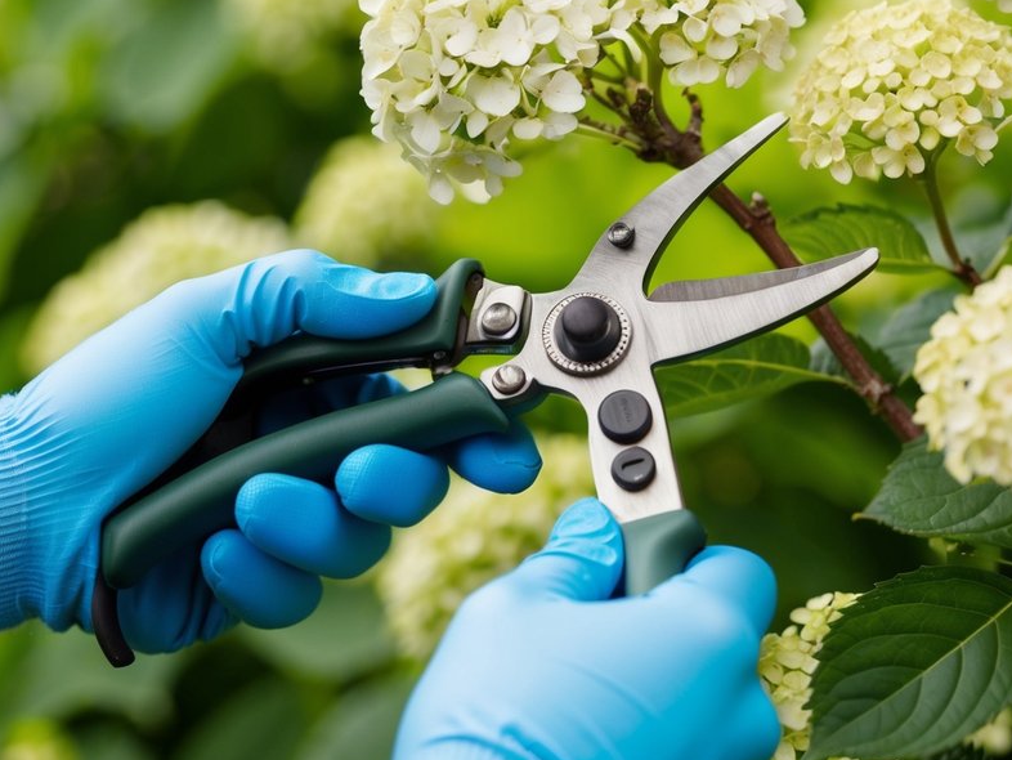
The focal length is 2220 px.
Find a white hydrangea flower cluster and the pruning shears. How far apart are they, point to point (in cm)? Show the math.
White hydrangea flower cluster: pixel (558, 23), depth: about 53.9 cm
Pruning shears: pixel (542, 358), depth: about 58.4 cm
Difference in the image plane: about 8.1 cm
Depth difference = 58.4 - 53.9 = 4.5 cm
Distance = sqrt(difference in the image plane^2 + depth difference^2) = sqrt(8.1^2 + 4.5^2) = 9.3 cm
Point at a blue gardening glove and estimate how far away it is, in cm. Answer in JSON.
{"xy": [126, 429], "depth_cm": 62.6}
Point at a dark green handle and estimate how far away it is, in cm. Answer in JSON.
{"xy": [287, 456], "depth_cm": 59.5}
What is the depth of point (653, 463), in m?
0.56
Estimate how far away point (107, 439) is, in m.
0.63
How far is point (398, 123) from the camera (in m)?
0.56
